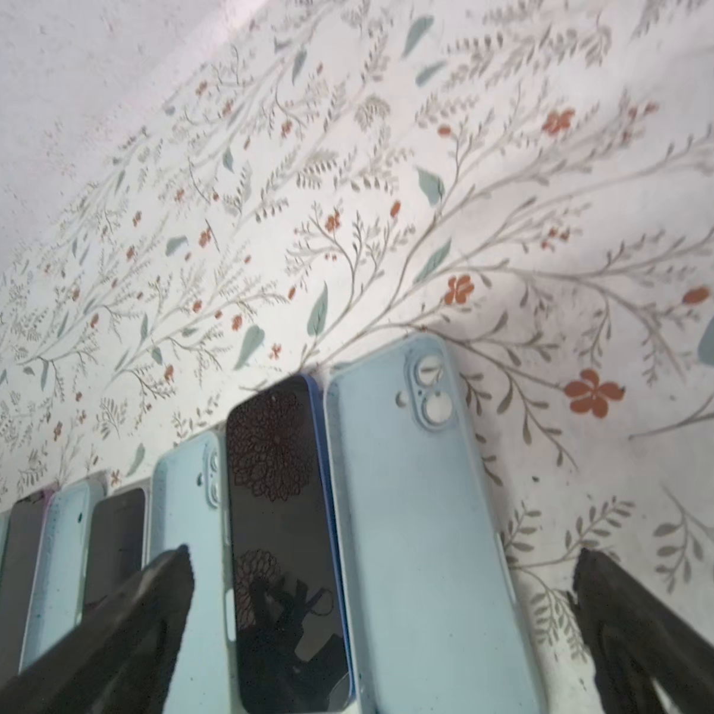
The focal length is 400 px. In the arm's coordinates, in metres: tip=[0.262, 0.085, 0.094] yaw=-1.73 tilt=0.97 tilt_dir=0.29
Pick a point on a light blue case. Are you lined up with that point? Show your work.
Light blue case: pixel (442, 648)
Where the gripper would land if it went straight down: (493, 548)
Error right in the picture ≈ -0.025 m
Error up in the picture ≈ -0.034 m
Picture right, in the arm's axes = (cos(yaw), sin(yaw)) = (cos(-1.73), sin(-1.73)) = (-0.159, -0.987)
Picture up, in the arm's axes = (-sin(yaw), cos(yaw)) = (0.987, -0.159)
Move = error right × picture right + error up × picture up = -0.025 × (-0.159, -0.987) + (-0.034) × (0.987, -0.159) = (-0.030, 0.030) m
Target = tip + move = (0.262, 0.085) + (-0.030, 0.030) = (0.232, 0.115) m
Length of the move = √((-0.030)² + 0.030²) = 0.042 m
Lined up (within 0.02 m)? 0.042 ≥ 0.02, so no
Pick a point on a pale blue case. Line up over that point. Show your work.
Pale blue case: pixel (188, 479)
Where the gripper would land if it went straight down: (493, 548)
Error right in the picture ≈ -0.202 m
Error up in the picture ≈ 0.033 m
Picture right, in the arm's axes = (cos(yaw), sin(yaw)) = (cos(-1.73), sin(-1.73)) = (-0.159, -0.987)
Picture up, in the arm's axes = (-sin(yaw), cos(yaw)) = (0.987, -0.159)
Move = error right × picture right + error up × picture up = -0.202 × (-0.159, -0.987) + 0.033 × (0.987, -0.159) = (0.065, 0.194) m
Target = tip + move = (0.262, 0.085) + (0.065, 0.194) = (0.327, 0.279) m
Length of the move = √(0.065² + 0.194²) = 0.205 m
Lined up before the move (within 0.02 m)? 0.205 ≥ 0.02, so no
